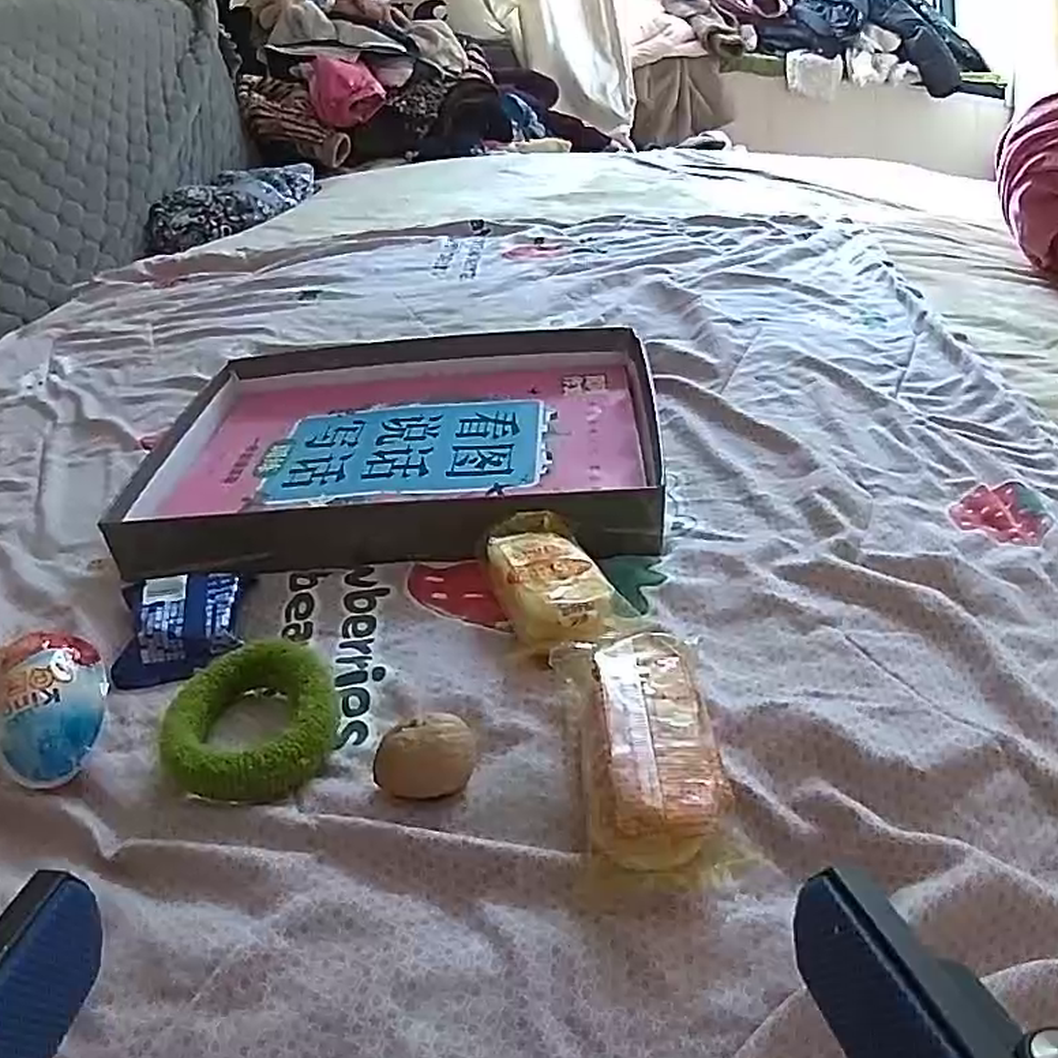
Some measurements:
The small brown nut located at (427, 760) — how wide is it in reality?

0.034 m

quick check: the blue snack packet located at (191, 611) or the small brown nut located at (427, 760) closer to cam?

The small brown nut

